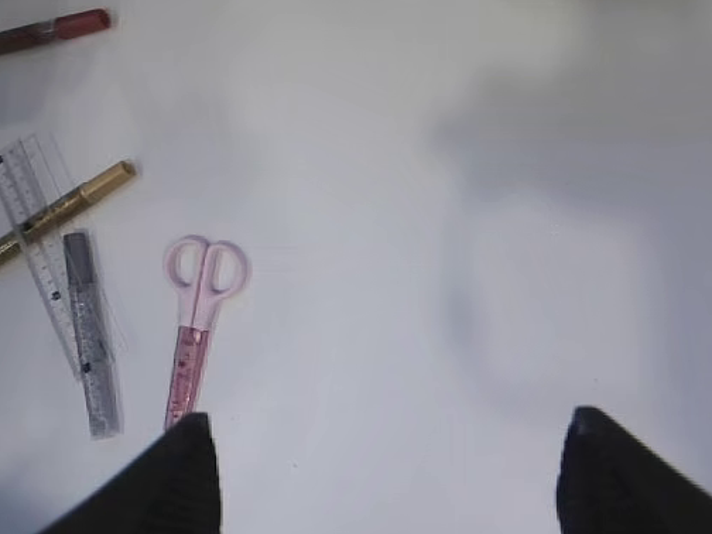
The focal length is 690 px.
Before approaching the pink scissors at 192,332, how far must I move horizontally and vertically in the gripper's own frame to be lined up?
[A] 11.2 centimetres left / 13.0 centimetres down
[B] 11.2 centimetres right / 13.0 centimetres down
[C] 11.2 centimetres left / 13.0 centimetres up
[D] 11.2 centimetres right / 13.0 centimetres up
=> [A] 11.2 centimetres left / 13.0 centimetres down
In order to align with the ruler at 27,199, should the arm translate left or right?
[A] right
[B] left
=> [B] left
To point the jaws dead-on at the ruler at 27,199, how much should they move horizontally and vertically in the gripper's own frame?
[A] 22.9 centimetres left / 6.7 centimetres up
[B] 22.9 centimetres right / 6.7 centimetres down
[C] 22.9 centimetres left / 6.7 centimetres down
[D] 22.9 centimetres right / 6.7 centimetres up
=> [C] 22.9 centimetres left / 6.7 centimetres down
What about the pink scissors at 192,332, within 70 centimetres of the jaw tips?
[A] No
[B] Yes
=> [B] Yes
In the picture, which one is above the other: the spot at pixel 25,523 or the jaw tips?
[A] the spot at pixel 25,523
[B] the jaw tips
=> [B] the jaw tips
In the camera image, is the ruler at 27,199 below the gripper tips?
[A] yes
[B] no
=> [B] no
